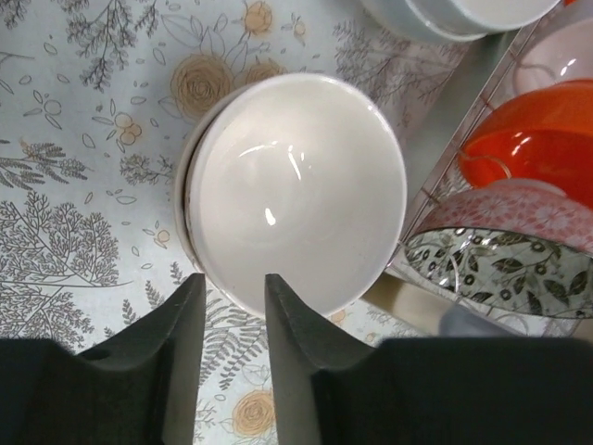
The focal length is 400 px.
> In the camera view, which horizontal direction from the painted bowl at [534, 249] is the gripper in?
Left
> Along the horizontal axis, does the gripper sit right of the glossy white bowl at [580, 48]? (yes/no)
No
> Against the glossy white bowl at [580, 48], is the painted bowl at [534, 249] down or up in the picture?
Down
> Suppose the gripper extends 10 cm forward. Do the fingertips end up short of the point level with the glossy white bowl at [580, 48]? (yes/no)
Yes
